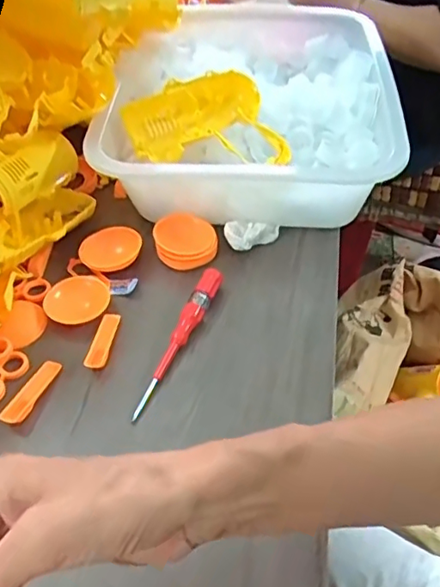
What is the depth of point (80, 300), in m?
0.484
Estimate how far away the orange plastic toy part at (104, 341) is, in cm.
47.4
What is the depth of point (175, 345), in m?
0.461
